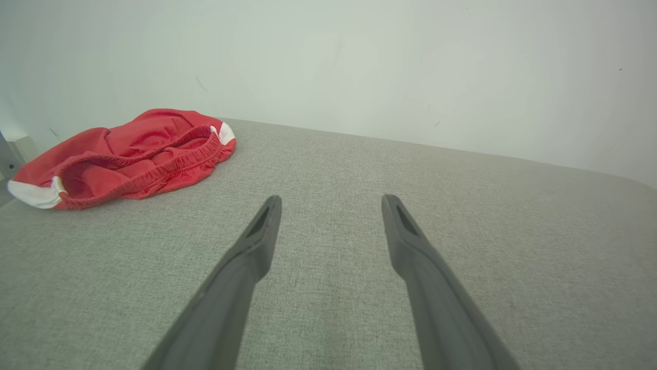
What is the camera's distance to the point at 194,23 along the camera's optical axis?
0.523 m

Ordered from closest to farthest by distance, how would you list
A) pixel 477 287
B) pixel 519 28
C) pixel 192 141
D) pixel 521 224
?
pixel 477 287
pixel 521 224
pixel 192 141
pixel 519 28

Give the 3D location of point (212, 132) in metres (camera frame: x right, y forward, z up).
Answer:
(-0.150, 0.317, 0.081)

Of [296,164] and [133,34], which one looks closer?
[296,164]

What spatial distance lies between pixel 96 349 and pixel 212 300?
0.518 ft

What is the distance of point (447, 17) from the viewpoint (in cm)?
50.2

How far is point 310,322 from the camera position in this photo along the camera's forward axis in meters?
0.171

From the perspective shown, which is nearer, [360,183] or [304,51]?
[360,183]

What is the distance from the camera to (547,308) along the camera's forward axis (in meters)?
0.197

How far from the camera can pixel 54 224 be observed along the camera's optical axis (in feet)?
0.696

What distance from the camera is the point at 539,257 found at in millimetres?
238

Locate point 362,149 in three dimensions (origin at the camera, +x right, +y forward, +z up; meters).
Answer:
(0.053, 0.393, 0.074)

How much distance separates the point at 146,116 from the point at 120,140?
0.233 ft

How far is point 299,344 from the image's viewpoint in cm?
16.1

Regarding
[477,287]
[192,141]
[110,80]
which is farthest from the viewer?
[110,80]

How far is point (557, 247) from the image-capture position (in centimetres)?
25.1

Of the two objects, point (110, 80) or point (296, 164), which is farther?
point (110, 80)

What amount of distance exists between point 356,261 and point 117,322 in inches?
6.90

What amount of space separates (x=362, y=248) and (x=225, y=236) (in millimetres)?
122

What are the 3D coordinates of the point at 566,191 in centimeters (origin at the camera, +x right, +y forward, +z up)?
(35.8, 35.8, 0.6)

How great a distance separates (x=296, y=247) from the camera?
21.6cm

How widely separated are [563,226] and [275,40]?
60.2cm

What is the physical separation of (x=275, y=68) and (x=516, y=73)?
552 millimetres
